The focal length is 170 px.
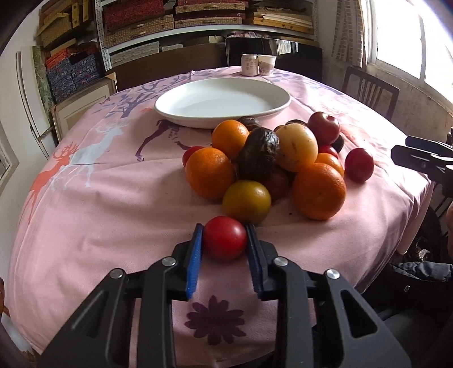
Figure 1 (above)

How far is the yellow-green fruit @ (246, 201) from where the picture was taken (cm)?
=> 11.8cm.
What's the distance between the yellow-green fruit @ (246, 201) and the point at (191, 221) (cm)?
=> 5.2cm.
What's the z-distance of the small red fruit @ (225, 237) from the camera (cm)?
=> 10.2cm.
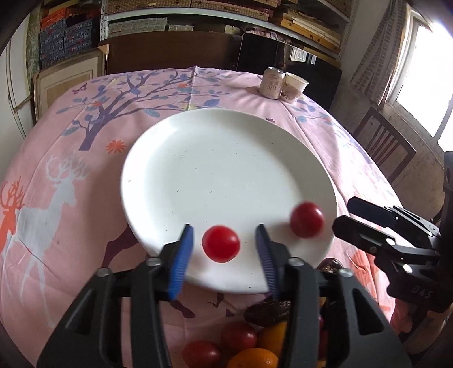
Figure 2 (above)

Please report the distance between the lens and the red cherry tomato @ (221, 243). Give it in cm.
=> 10.1cm.
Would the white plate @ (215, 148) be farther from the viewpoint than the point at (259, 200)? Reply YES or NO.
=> YES.
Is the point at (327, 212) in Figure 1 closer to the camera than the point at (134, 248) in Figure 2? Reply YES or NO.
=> YES.
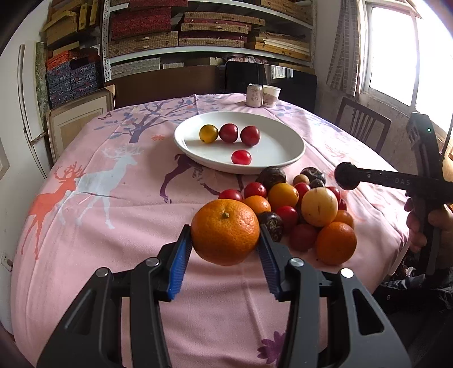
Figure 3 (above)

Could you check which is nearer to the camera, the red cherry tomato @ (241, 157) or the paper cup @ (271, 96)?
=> The red cherry tomato.
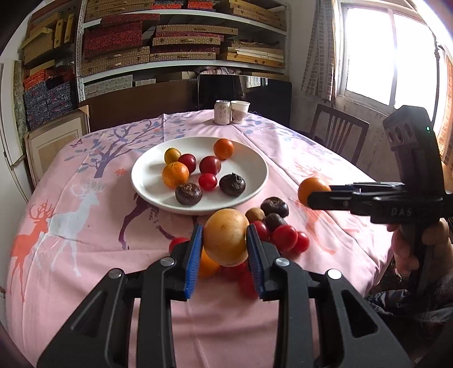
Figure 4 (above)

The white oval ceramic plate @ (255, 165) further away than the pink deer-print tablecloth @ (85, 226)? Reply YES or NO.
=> YES.
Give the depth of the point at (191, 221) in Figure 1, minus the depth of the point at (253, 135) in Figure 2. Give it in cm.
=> -12.8cm.
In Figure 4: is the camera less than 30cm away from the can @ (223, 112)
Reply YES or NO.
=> NO.
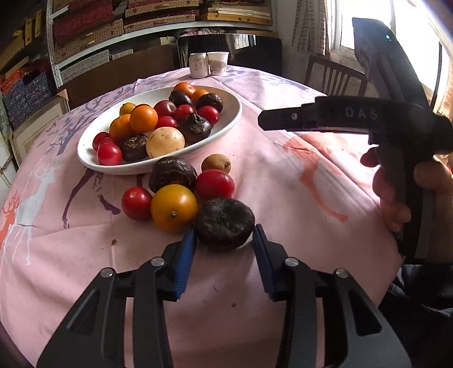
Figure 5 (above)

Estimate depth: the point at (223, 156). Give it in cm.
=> 16.9cm.
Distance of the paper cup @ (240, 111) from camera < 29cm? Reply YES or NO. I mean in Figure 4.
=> NO.
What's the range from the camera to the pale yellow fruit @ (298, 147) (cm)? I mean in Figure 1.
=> 12.7cm.
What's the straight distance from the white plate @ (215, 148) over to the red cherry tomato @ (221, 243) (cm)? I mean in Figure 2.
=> 16.8cm.
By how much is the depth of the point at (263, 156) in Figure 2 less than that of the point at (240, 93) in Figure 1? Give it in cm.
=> 10.9cm.
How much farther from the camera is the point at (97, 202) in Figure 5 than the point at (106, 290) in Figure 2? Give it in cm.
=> 10.8cm.
